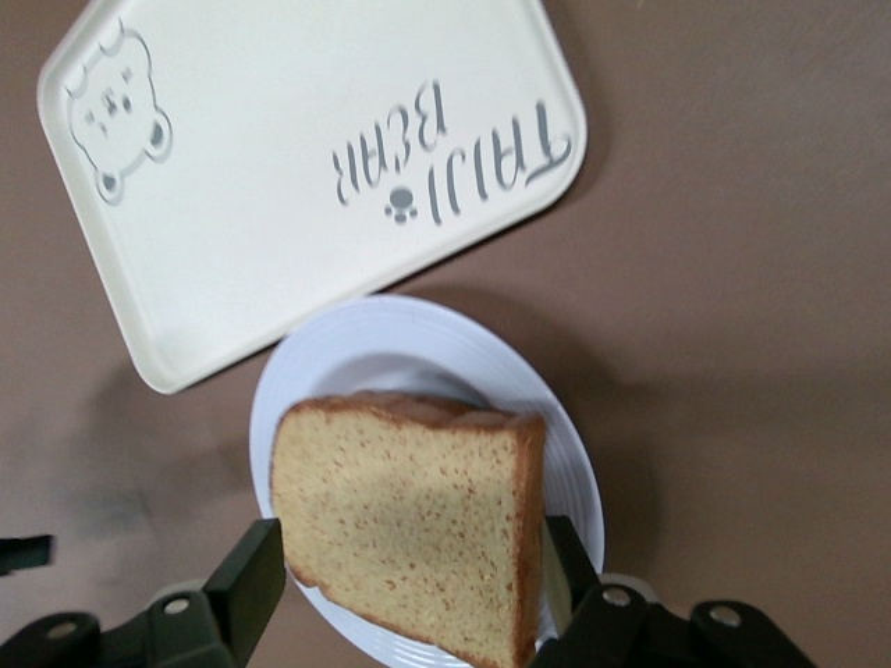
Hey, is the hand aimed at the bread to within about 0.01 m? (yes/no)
No.
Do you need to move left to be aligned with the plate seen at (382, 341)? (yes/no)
Yes.
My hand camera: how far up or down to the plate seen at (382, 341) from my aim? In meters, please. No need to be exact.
Up: 0.04 m.
